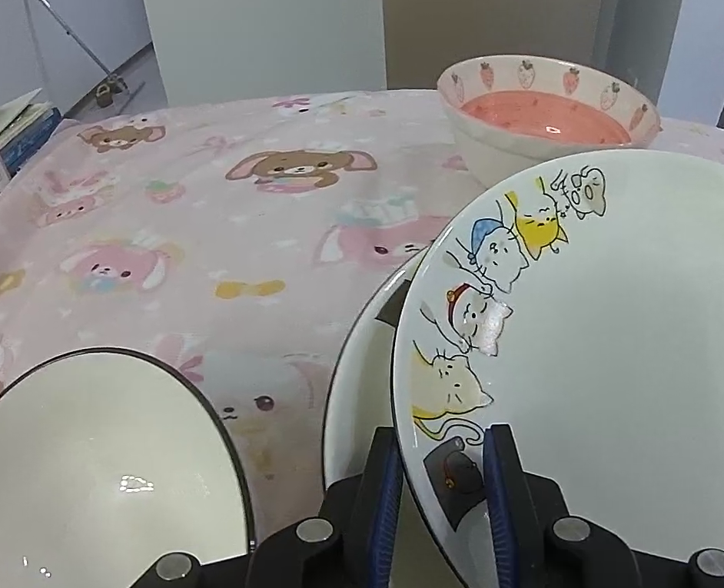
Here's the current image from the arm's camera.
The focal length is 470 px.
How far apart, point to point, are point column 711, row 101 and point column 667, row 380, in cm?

Close to 138.4 centimeters.

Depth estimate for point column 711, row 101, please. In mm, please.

The camera is 1015 millimeters from point column 711, row 101.

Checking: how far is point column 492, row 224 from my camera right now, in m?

Its depth is about 0.165 meters.

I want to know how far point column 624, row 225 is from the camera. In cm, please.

That's 17.3 centimeters.

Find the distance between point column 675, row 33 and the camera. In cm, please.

Roughly 90.4 centimeters.

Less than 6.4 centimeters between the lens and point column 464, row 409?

no

